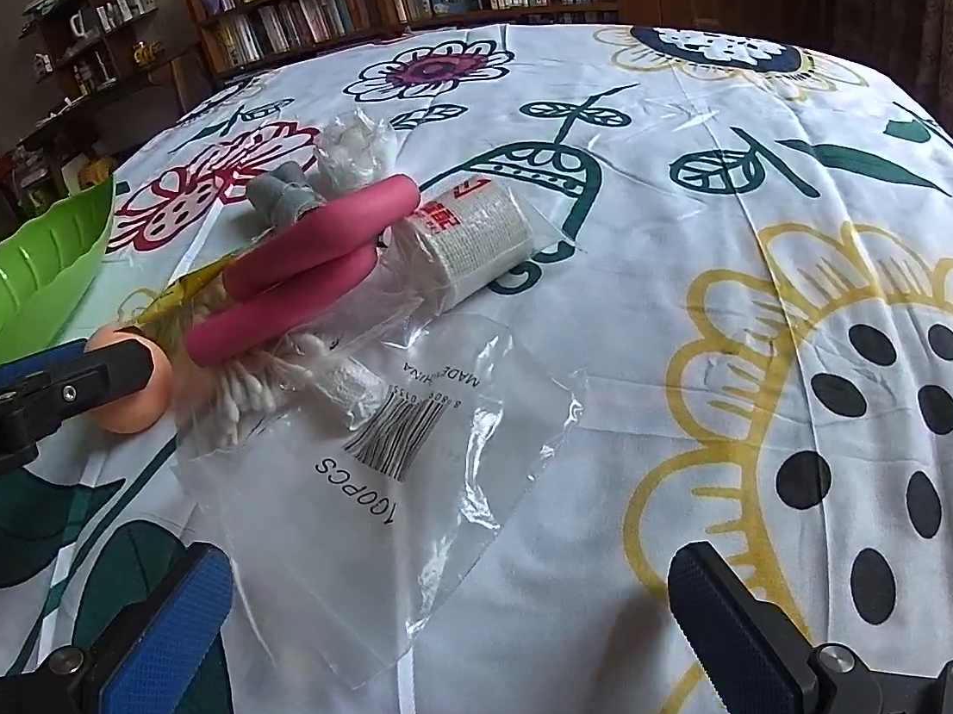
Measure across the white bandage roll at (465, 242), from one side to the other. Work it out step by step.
Real size ≈ 3.4 cm
Edge pixels: (436, 198), (490, 280)
Size in pixels = √((490 - 436)² + (280 - 198)²) = 98 px
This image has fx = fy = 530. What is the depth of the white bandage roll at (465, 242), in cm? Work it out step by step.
Depth = focal length · real size / size in pixels = 530 · 3.4 / 98 = 18.4 cm
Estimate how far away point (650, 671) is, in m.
0.104
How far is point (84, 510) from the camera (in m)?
0.165
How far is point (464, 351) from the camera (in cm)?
17.0
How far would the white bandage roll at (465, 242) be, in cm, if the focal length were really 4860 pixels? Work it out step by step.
Depth = focal length · real size / size in pixels = 4860 · 3.4 / 98 = 168.6 cm
